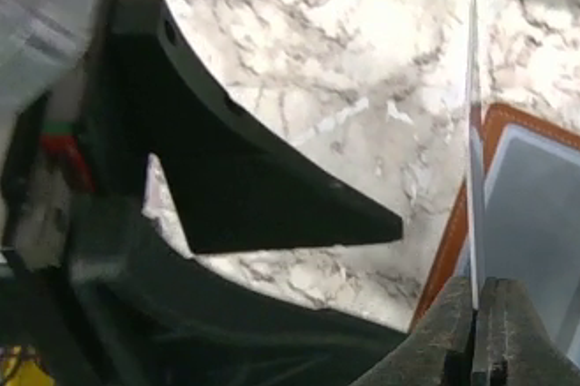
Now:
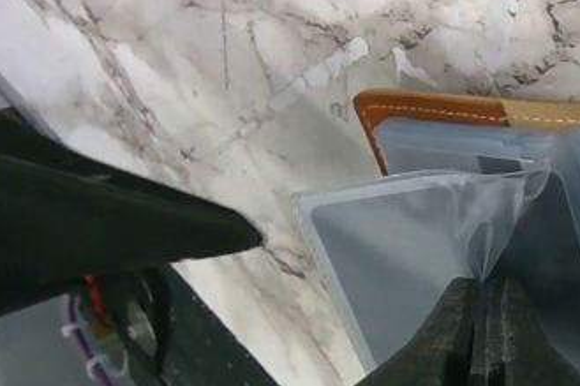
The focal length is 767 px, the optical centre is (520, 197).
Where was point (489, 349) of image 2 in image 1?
on the gripper
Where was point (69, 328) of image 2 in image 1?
out of view
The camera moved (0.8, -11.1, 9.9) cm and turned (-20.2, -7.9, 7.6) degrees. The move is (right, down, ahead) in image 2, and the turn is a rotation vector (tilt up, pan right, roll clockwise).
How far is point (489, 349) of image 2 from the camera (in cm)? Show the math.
Match in image 1: it moves with the camera, so can't triangulate
Depth ~ 10.4 cm
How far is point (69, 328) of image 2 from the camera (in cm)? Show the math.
Match in image 1: out of view, so can't triangulate
Depth ~ 51.4 cm
